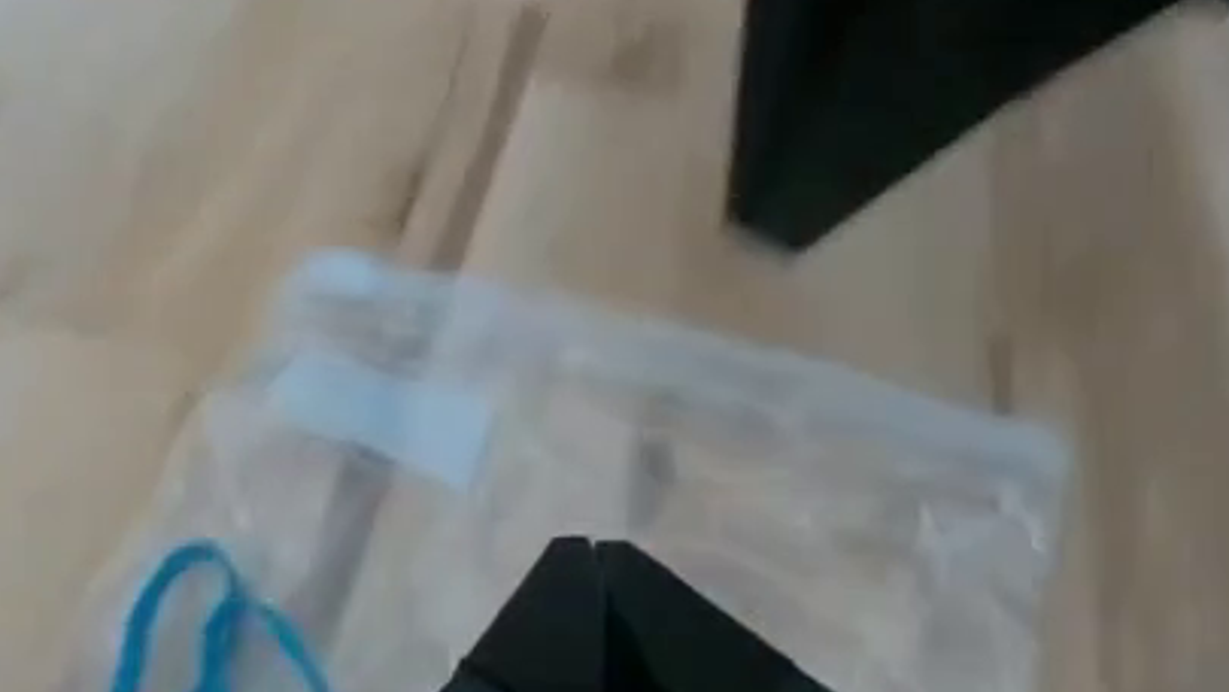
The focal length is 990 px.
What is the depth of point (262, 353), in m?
0.211
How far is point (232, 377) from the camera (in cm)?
20.8
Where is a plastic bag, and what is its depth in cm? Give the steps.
Location: (459, 420)
Opposite edges: (148, 519), (1058, 513)
Span in the image = sqrt((1058 - 148)^2 + (519 - 513)^2) = 910 px
Actual span ≈ 17.6 cm
Distance from the camera = focal length * actual span / span in the image = 990 * 17.6 / 910 = 19.1 cm
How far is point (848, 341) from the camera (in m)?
0.212
